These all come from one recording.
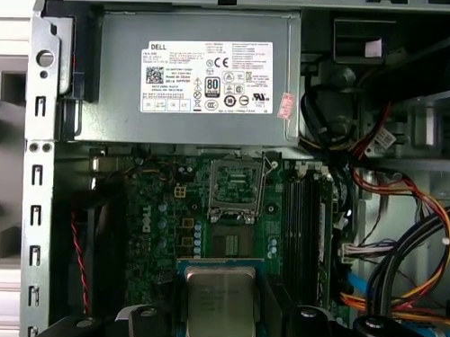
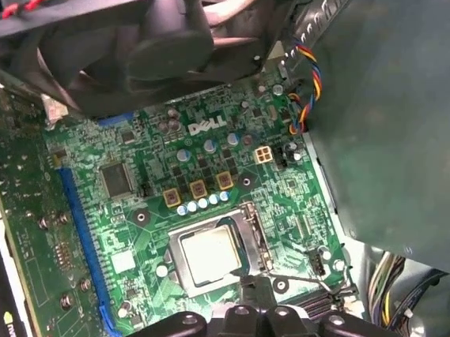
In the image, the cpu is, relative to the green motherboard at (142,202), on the right.
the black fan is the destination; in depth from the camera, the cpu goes closer
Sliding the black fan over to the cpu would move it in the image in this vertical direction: down.
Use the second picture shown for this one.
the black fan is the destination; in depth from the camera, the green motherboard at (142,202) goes closer
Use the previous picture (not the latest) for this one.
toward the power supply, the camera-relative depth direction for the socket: closer
